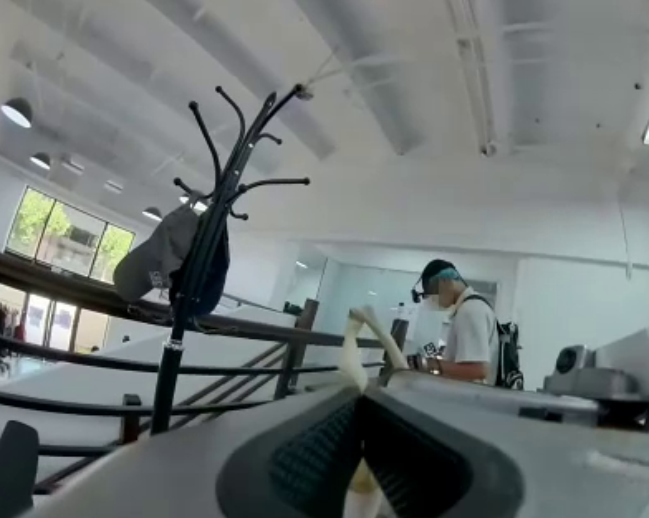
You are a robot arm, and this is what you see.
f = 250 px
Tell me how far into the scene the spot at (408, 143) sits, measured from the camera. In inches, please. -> 129.6 in
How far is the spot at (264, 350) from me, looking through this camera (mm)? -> 3184 mm
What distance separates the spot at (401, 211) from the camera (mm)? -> 3127 mm
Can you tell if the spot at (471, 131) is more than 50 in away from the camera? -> yes
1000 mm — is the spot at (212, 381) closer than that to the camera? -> no
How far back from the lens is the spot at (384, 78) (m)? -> 2.367 m
